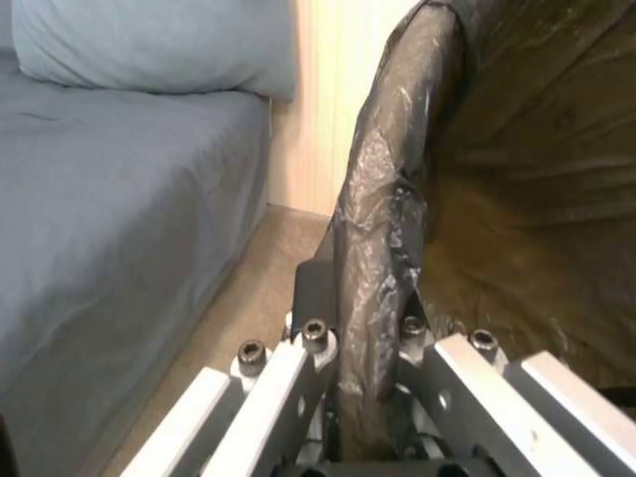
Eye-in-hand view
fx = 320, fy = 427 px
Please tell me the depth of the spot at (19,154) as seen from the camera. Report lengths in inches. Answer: Around 19.3 inches.
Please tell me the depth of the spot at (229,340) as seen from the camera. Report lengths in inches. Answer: Around 26.4 inches.
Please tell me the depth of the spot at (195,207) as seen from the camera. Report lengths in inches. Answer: Around 20.7 inches.
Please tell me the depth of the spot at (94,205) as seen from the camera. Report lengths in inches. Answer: Around 16.3 inches.
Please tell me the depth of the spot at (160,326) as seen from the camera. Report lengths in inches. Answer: Around 19.3 inches.
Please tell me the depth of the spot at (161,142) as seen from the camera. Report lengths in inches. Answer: Around 21.2 inches.
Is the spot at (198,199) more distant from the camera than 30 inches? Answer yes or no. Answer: no
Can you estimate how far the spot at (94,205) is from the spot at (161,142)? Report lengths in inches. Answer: About 6.0 inches.
